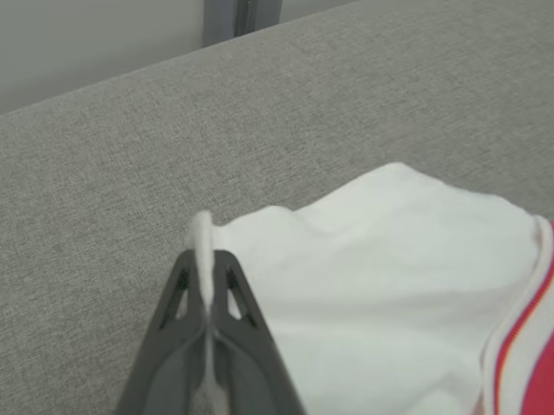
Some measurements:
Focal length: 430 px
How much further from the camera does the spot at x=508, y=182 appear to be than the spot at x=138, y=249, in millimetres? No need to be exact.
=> approx. 48 mm
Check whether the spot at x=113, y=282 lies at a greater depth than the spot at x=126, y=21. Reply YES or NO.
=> NO
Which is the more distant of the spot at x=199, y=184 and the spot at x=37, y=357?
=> the spot at x=199, y=184
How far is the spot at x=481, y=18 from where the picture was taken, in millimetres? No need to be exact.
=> approx. 293 mm
